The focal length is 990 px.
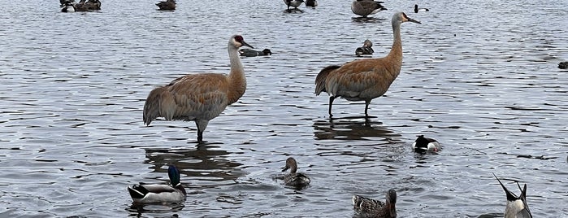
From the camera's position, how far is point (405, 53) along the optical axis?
3334cm

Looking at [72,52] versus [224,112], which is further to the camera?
[72,52]

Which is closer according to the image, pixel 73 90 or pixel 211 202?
pixel 211 202

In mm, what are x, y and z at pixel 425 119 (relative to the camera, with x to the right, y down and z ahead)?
(2881, 224, 20094)

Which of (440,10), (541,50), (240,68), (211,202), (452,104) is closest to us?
(211,202)

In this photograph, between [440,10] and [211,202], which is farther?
[440,10]

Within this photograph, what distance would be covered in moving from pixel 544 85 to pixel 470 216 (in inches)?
509

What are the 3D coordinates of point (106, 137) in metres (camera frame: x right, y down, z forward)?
(-3.26, 0.53, 18.16)

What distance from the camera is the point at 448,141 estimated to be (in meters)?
17.8

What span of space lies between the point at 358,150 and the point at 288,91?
24.1ft

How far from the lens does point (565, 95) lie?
22.8m

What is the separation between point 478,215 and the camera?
12.7 m

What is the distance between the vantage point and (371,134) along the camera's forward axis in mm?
18656

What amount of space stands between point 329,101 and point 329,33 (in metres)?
21.1

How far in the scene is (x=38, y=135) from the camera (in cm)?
1830

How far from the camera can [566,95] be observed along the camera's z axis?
22.8 metres

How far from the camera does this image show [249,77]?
89.5ft

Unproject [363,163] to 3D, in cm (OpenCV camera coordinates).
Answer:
(129, 88, 1598)

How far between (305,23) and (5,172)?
34122 mm

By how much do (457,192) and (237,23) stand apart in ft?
115

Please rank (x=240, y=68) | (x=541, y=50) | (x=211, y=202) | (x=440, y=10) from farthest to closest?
(x=440, y=10) > (x=541, y=50) > (x=240, y=68) > (x=211, y=202)

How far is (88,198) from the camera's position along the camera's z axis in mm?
13492

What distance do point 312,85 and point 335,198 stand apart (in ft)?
38.9
